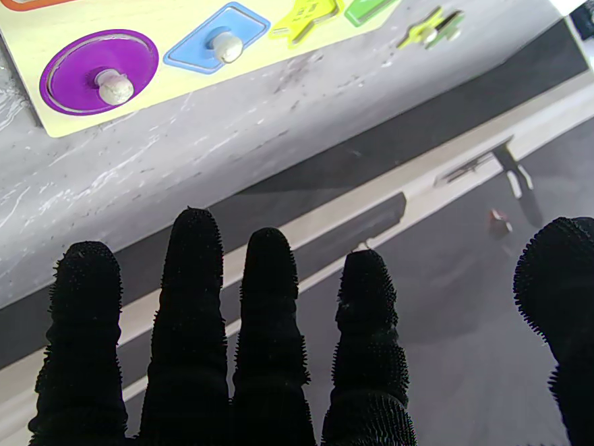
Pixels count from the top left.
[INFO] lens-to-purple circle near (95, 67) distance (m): 0.138
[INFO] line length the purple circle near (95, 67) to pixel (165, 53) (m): 0.031
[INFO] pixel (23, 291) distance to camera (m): 0.373
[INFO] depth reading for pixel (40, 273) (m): 0.351
